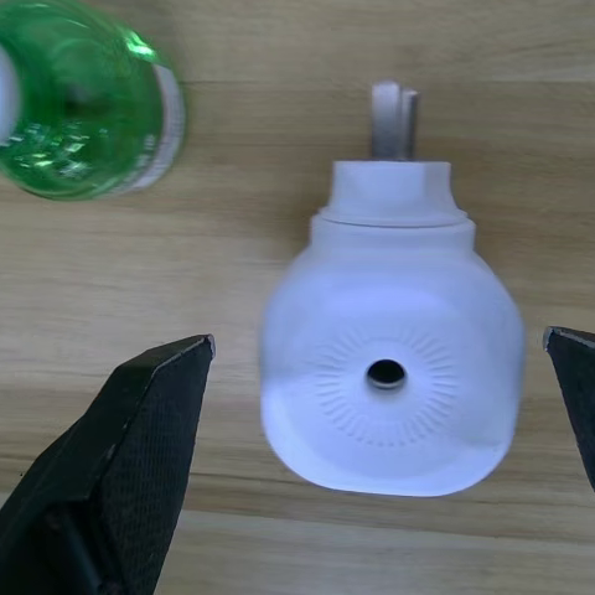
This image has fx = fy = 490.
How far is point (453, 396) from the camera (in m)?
0.094
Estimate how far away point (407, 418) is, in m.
0.095
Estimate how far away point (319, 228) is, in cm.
10.1
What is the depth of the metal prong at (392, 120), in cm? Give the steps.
True span ≈ 1.0 cm
Endpoints: (373, 120), (415, 120)
Apparent span = 415 - 373 = 42 px
Depth = focal length · true span / apparent span = 490 · 1.0 / 42 = 11.7 cm
